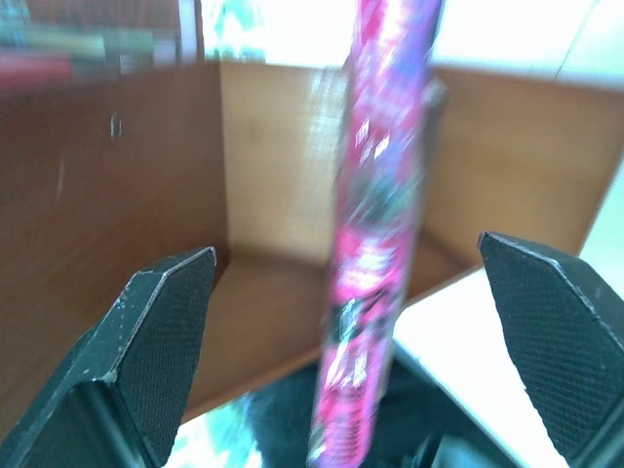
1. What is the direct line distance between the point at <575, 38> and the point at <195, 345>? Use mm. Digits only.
282
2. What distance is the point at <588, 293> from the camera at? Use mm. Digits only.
67
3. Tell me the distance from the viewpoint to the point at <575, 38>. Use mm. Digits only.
235
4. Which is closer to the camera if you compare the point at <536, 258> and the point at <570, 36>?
point at <536, 258>
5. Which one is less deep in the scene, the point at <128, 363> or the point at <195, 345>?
point at <128, 363>
